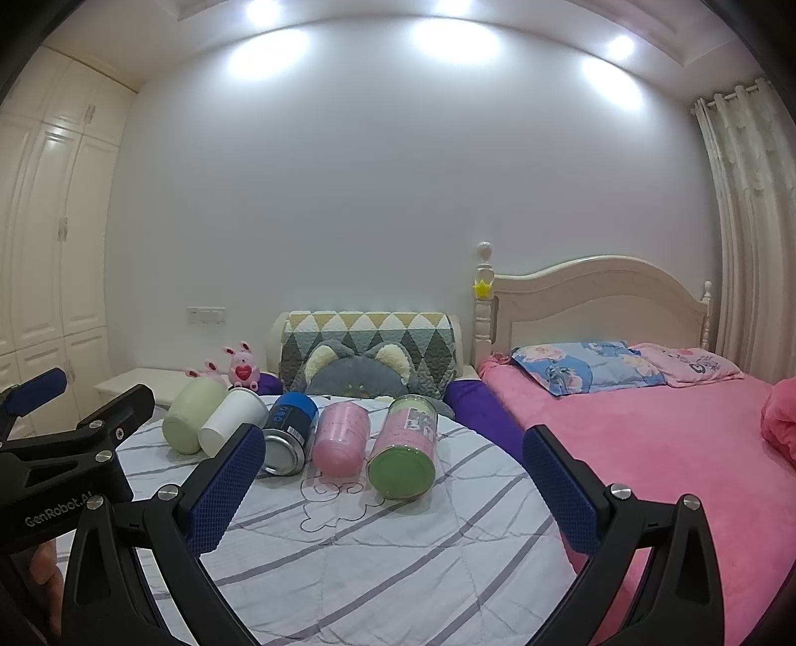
To pan the camera from the pink cup at 344,425 toward the pale green cup at 203,395, which way should it not turn, left or right?
right
For someone standing across from the camera and looking straight back at it, is the pale green cup at 203,395 to the right or left of the pink cup at 344,425?
right
Suppose a toy car drives from the white cup at 242,407 straight to the photo's left side. Does it have to cross the middle of the photo?
no
